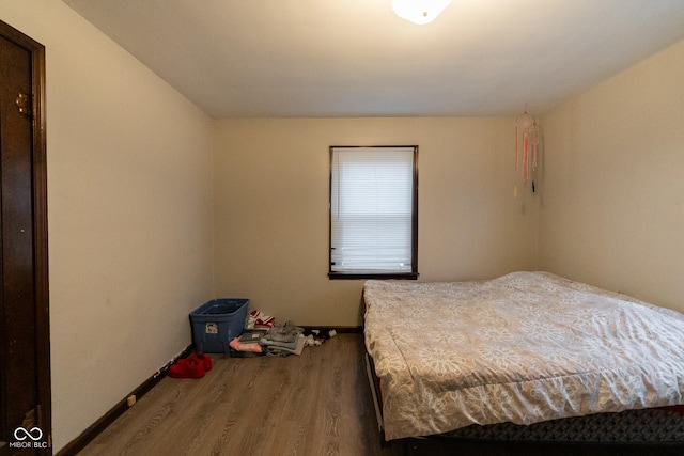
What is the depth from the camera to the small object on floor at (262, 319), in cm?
298.4
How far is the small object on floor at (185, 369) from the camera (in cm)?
222.9
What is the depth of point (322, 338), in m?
2.947
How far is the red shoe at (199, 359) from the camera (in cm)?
235.5
